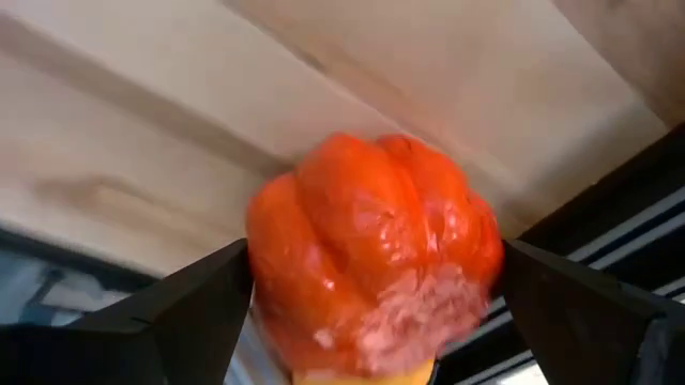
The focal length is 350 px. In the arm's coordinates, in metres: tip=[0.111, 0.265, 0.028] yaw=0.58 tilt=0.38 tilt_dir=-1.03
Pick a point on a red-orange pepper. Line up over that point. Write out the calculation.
Red-orange pepper: pixel (374, 266)
Going straight down, the gripper lands at: (382, 253)
Error right in the image ≈ -0.004 m
Error up in the image ≈ 0.021 m (as if seen from straight overhead; perspective puts the point's pixel below the landing spot)
Image right, in the arm's axes = (cos(yaw), sin(yaw)) = (cos(0.58), sin(0.58)) = (0.836, 0.548)
Image up, in the arm's axes = (-sin(yaw), cos(yaw)) = (-0.548, 0.836)
Move = error right × image right + error up × image up = -0.004 × (0.836, 0.548) + 0.021 × (-0.548, 0.836) = (-0.015, 0.015) m
Target = tip + move = (0.111, 0.265) + (-0.015, 0.015) = (0.096, 0.280) m
Length of the move = √((-0.015)² + 0.015²) = 0.021 m
Lined up before the move (within 0.02 m)? 0.021 ≥ 0.02, so no
